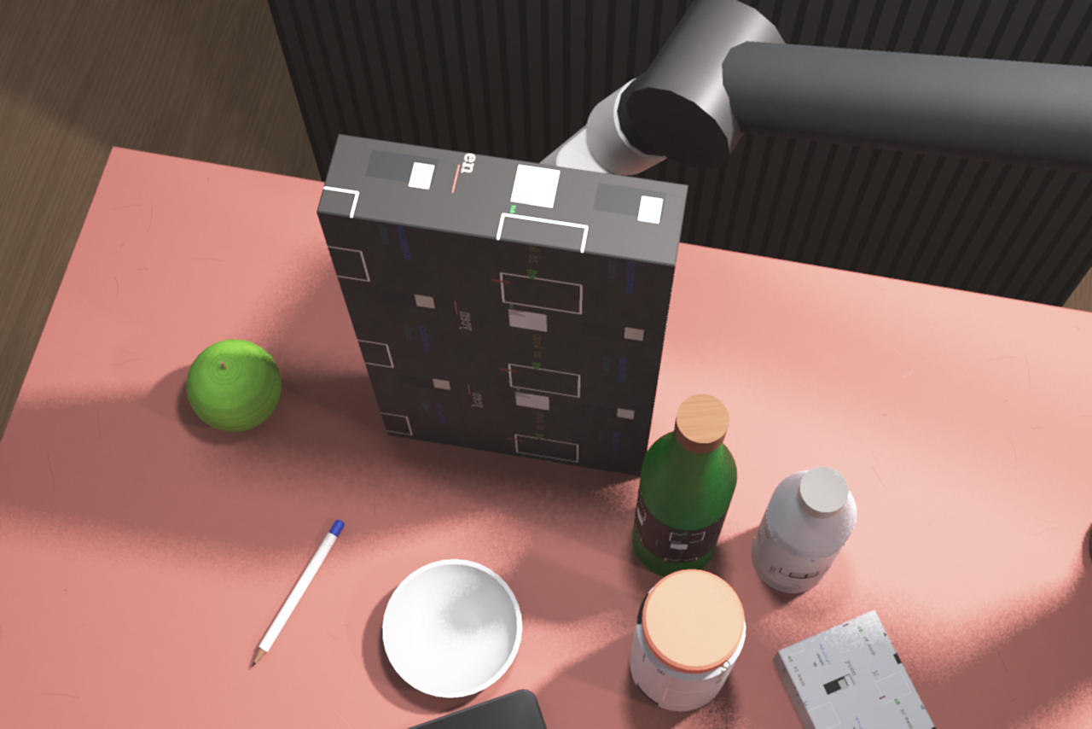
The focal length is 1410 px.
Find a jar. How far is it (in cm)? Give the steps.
Pixel: (686, 639)
Edges: (637, 616), (733, 664)
Span in pixels = √((733 − 637)² + (664 − 616)²) = 107 px
Real span ≈ 6.6 cm
Depth = focal length × real span ÷ span in pixels = 1410 × 6.6 ÷ 107 = 87.0 cm
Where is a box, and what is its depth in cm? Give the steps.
Pixel: (505, 298)
Edges: (338, 281), (666, 331)
Span in pixels = √((666 − 338)² + (331 − 281)²) = 332 px
Real span ≈ 19.1 cm
Depth = focal length × real span ÷ span in pixels = 1410 × 19.1 ÷ 332 = 81.1 cm
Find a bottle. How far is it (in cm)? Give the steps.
Pixel: (804, 529)
Edges: (765, 509), (842, 547)
Span in pixels = √((842 − 765)² + (547 − 509)²) = 86 px
Real span ≈ 5.3 cm
Depth = focal length × real span ÷ span in pixels = 1410 × 5.3 ÷ 86 = 86.9 cm
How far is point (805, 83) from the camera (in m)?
0.723
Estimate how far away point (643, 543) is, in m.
0.962
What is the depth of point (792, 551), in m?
0.911
